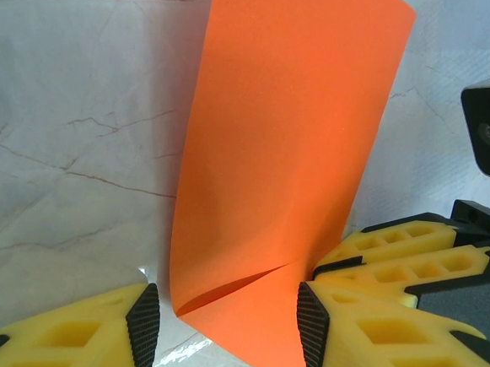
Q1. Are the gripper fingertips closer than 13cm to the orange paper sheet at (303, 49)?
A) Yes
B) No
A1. A) Yes

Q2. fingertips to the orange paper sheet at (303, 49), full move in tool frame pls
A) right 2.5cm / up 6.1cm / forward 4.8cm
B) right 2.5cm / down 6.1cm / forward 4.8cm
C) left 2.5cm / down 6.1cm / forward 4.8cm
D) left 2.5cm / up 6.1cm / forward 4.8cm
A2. A) right 2.5cm / up 6.1cm / forward 4.8cm

